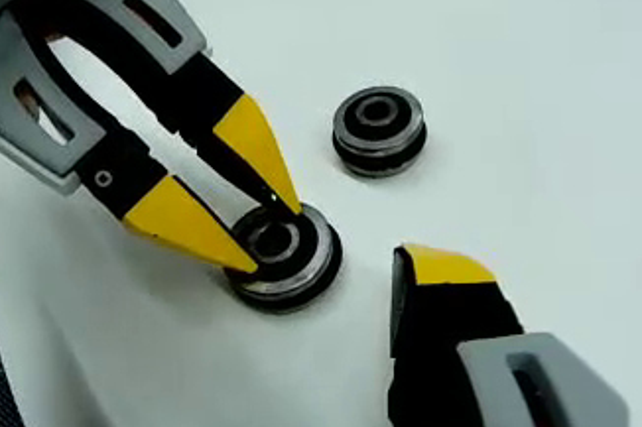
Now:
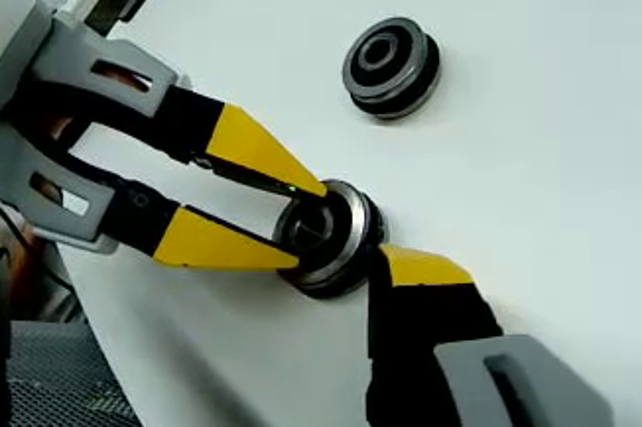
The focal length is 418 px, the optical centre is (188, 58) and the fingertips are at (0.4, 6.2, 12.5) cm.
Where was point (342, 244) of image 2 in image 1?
[302, 264]
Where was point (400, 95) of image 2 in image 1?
[384, 157]
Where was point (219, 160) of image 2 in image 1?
[219, 142]
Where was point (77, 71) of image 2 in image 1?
out of view
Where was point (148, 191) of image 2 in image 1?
[141, 147]
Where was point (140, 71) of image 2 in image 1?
[172, 25]
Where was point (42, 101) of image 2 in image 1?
[55, 9]
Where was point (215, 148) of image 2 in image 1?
[222, 129]
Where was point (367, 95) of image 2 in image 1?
[353, 145]
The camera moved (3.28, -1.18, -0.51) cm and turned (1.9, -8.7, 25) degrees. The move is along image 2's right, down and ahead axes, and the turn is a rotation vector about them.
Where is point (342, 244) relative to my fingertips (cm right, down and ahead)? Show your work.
In image 1: (302, 264)
Lens distortion: noticeable, but triangulation still works here
With the camera's turn undone = (302, 264) rotated by (-1.9, 8.7, -25) degrees = (463, 208)
Shift in x = 463 - 342 = 121 px
Pixels from centre = 463 - 188 = 275 px
Depth = (focal length * move right - pixels from centre * move ahead) / shift = (418 * 3.28 - 275 * (-0.51)) / 121 = (1371.04 - (-140.25)) / 121 = 1511.29 / 121 = 12.5 cm
Right of the camera: about 5.2 cm
Down from the camera: about 6.3 cm
From the fingertips = (right, down, depth) - fingertips = (5.2, 6.3, 12.5) - (0.4, 6.2, 12.5) = (4.8, 0.1, 0.0) cm
Would the fingertips close on that exact spot? maybe
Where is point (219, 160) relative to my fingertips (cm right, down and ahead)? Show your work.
In image 1: (219, 142)
Lens distortion: small
With the camera's turn undone = (219, 142) rotated by (-1.9, 8.7, -25) degrees = (320, 123)
Shift in x = 320 - 219 = 101 px
Pixels from centre = 320 - 188 = 132 px
Depth = (focal length * move right - pixels from centre * move ahead) / shift = (418 * 3.28 - 132 * (-0.51)) / 101 = (1371.04 - (-67.32)) / 101 = 1438.36 / 101 = 14.2 cm
Right of the camera = (x - centre x) * depth / focal length = (219 - 188) * 14.2 / 418 = 1.1 cm
Down from the camera = (y - centre y) * depth / focal length = (160 - 58) * 14.2 / 418 = 3.5 cm
From the fingertips = (right, down, depth) - fingertips = (1.1, 3.5, 14.2) - (0.4, 6.2, 12.5) = (0.7, -2.7, 1.7) cm
Would the fingertips close on that exact spot? no
